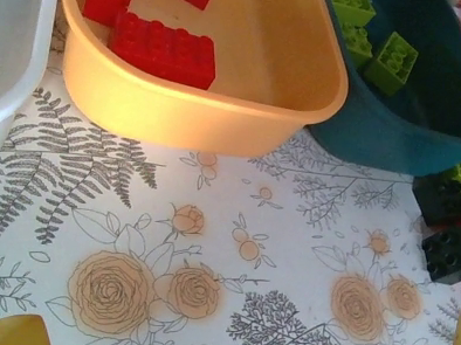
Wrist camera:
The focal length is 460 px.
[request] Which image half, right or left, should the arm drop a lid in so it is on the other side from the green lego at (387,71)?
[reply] left
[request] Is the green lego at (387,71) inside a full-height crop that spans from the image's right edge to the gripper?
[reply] yes
